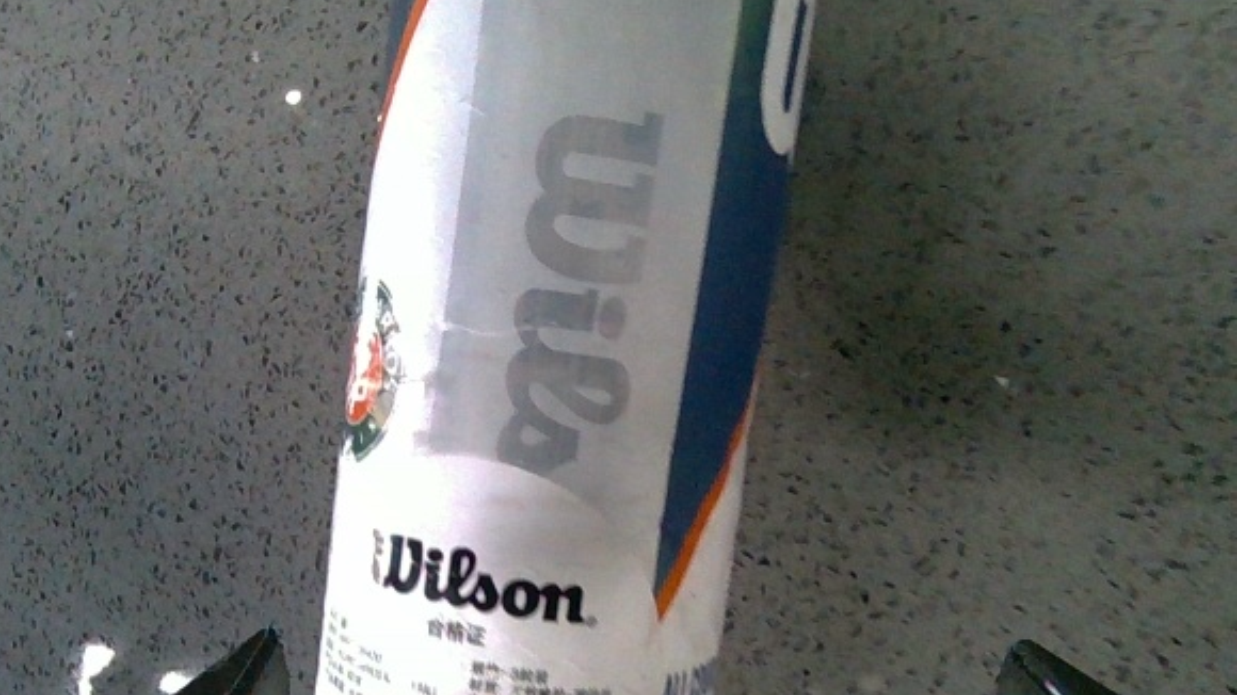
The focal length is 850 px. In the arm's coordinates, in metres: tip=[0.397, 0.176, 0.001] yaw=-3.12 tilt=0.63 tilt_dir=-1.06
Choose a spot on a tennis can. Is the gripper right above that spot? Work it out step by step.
Tennis can: at (555, 374)
Where the gripper would land: (669, 623)
Offset right in the image ≈ -0.014 m
Offset up in the image ≈ 0.036 m
Image right, in the arm's axes = (cos(yaw), sin(yaw)) = (cos(-3.12), sin(-3.12)) = (-1.000, -0.022)
Image up, in the arm's axes = (-sin(yaw), cos(yaw)) = (0.022, -1.000)
Move = offset right × image right + offset up × image up = -0.014 × (-1.000, -0.022) + 0.036 × (0.022, -1.000) = (0.015, -0.036) m
Goal = tip + move = (0.397, 0.176) + (0.015, -0.036) = (0.412, 0.140) m
Length of the move = √(0.015² + (-0.036)²) = 0.039 m
Lined up (within 0.02 m)? 0.039 ≥ 0.02, so no
